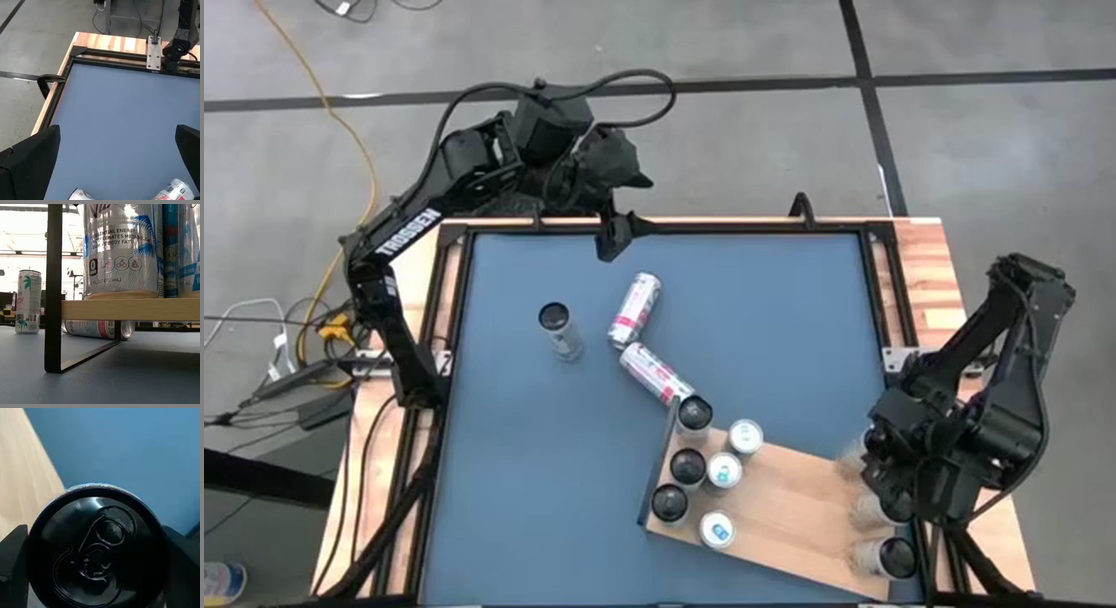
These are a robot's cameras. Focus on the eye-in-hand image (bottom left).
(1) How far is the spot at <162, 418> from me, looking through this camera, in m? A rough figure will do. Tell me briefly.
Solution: It's roughly 0.28 metres from the lens.
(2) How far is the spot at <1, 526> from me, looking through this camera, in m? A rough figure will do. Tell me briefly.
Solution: It's roughly 0.23 metres from the lens.
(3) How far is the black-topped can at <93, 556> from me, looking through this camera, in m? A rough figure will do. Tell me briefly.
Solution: It's roughly 0.09 metres from the lens.
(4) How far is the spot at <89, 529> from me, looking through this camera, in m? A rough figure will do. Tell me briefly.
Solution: It's roughly 0.09 metres from the lens.
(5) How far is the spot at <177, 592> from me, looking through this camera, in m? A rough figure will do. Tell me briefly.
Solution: It's roughly 0.08 metres from the lens.
